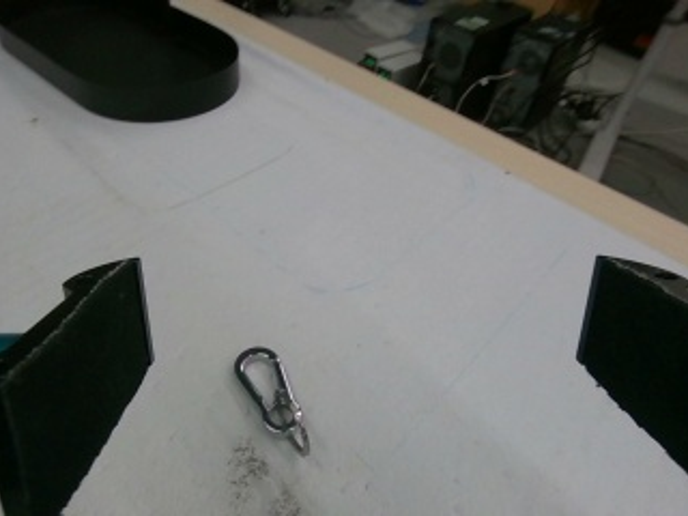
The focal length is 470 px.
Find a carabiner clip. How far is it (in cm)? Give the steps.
Pixel: (274, 396)
Edges: (249, 348), (301, 452)
Size in the image = sqrt((301 - 249)^2 + (452 - 348)^2) = 116 px
Physical size ≈ 5.6 cm
Distance = focal length * physical size / size in the image = 470 * 5.6 / 116 = 22.7 cm
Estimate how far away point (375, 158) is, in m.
0.368
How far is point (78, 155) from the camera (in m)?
0.346
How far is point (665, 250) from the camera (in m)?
0.340
